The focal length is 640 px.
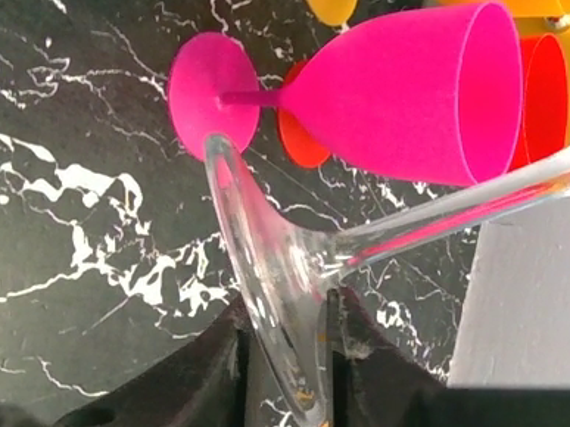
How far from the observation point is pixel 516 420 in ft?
0.105

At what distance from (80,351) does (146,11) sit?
0.569 ft

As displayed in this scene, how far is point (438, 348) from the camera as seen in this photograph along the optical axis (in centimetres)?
67.7

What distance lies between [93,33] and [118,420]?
27.0 cm

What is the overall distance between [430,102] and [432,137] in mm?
14

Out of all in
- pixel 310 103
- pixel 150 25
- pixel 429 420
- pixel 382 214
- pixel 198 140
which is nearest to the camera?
pixel 429 420

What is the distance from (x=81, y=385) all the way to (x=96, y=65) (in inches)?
6.10

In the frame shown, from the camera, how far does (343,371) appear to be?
0.092 meters

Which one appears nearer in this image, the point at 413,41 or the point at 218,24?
the point at 413,41

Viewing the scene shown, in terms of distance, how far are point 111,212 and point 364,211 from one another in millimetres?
251

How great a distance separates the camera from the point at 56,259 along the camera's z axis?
0.302 meters

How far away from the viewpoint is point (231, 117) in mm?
383

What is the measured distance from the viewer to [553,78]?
0.372 metres

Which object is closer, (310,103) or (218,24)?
(310,103)

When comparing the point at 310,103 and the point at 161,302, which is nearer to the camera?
the point at 310,103

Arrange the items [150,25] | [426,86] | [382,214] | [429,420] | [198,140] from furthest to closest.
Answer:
[382,214] → [198,140] → [150,25] → [426,86] → [429,420]

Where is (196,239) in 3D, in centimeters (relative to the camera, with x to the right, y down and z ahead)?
(-5.0, 1.5, 37.4)

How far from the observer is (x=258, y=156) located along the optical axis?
411mm

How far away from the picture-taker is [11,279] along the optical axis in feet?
0.936

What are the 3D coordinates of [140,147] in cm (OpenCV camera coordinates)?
(-7.4, -3.4, 33.6)

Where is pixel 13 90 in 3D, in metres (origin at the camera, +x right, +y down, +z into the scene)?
(-0.115, -0.052, 0.279)

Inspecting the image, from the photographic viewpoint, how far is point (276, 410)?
1.473 ft

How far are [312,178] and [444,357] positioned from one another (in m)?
0.330
